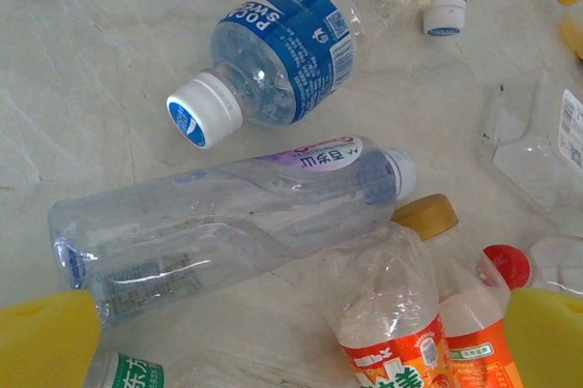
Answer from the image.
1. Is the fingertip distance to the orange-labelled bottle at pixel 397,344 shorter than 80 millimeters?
nope
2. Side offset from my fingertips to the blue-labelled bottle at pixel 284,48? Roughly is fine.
6 millimeters left
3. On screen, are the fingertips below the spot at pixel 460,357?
nope
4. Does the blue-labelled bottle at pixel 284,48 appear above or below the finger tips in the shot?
above
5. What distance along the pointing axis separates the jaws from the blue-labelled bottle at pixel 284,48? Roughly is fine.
about 116 millimeters
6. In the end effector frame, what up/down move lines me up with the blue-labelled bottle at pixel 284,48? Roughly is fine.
37 millimeters up
